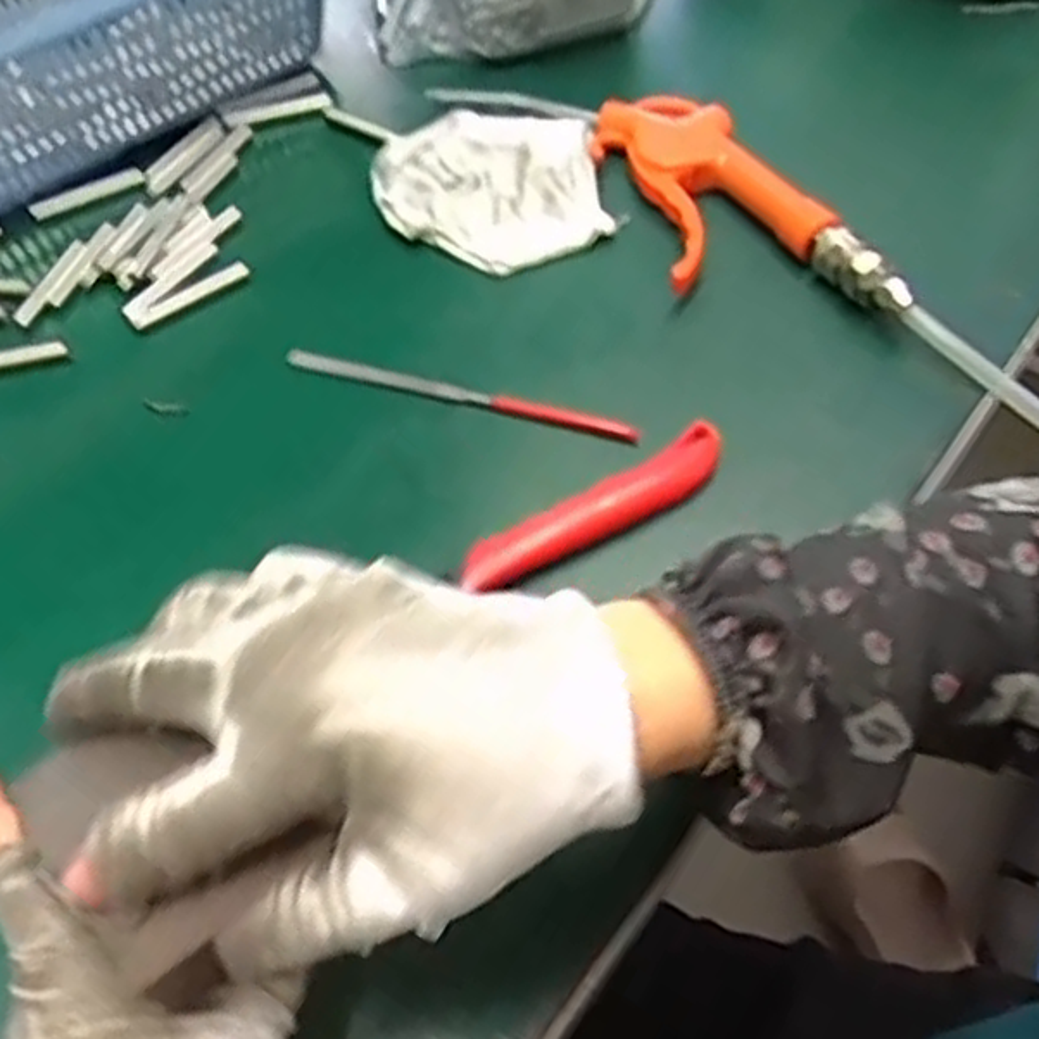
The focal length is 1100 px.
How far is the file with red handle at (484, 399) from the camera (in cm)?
46.2
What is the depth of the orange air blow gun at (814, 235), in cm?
50.9
